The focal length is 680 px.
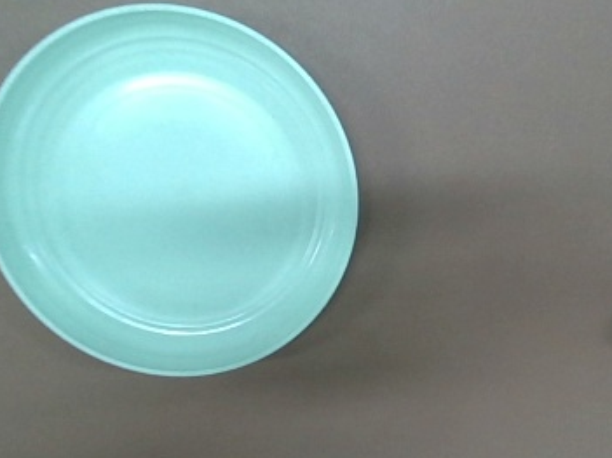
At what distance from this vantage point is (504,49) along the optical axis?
381 mm

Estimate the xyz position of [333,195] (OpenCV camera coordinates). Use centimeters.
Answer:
(1.6, -1.8, 37.9)

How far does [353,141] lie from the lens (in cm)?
38.9

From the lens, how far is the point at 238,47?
0.364 m

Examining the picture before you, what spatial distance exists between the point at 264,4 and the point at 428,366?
0.231 metres

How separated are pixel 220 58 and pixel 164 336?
158mm

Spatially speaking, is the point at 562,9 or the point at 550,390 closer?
the point at 562,9

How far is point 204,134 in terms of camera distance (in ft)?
1.254

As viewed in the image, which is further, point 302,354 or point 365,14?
point 302,354

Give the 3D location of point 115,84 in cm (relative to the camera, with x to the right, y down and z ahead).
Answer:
(-9.9, -7.5, 37.5)

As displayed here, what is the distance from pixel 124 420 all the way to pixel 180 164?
16.4cm

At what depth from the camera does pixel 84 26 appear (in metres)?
0.354

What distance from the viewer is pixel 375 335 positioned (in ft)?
1.349

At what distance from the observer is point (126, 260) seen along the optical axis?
39.3 centimetres

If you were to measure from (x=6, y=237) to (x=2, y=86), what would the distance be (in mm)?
80

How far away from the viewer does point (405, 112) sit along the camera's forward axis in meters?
0.386

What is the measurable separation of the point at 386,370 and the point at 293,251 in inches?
3.82

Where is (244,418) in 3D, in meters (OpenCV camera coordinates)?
(-0.038, 0.120, 0.421)

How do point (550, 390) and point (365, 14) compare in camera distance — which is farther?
point (550, 390)

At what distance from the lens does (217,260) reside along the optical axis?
394mm

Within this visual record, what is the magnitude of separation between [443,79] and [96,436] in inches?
11.81
